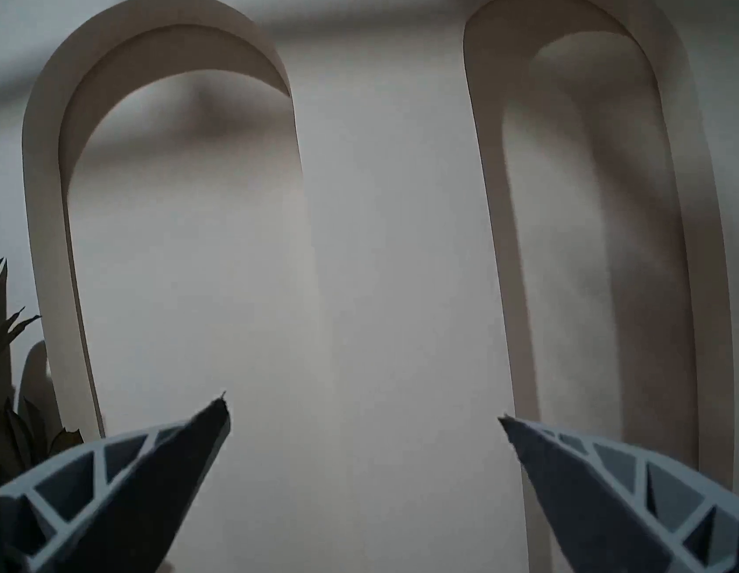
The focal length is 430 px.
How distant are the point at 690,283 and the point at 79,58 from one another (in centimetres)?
216.9

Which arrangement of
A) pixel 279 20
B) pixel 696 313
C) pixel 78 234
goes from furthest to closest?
pixel 696 313 > pixel 78 234 > pixel 279 20

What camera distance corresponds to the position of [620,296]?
141.4cm

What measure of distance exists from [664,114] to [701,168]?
266 mm

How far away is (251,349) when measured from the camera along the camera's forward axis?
4.378 feet

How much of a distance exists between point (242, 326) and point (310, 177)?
0.516m

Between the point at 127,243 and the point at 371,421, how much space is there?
0.937 m

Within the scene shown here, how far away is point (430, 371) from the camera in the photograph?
117.7 cm

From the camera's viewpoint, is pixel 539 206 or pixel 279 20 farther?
pixel 539 206

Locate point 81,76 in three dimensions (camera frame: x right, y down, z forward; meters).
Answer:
(-0.937, -0.689, 1.266)

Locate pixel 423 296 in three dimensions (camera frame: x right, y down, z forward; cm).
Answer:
(15.0, 2.8, 117.7)

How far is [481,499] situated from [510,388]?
339 mm

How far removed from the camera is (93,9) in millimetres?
1106

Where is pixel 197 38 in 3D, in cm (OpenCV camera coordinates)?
(-55.4, -80.6, 131.4)

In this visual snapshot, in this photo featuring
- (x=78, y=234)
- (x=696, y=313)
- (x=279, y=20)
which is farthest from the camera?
(x=696, y=313)

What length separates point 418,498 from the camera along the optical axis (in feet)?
3.855

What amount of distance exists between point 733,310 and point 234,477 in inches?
67.43

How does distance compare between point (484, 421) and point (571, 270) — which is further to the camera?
point (571, 270)

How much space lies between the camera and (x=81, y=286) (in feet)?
4.262

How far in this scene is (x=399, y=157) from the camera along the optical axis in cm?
117.2

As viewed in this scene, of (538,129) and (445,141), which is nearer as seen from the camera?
(445,141)

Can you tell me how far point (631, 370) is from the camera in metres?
1.416

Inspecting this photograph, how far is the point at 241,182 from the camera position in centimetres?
132.8
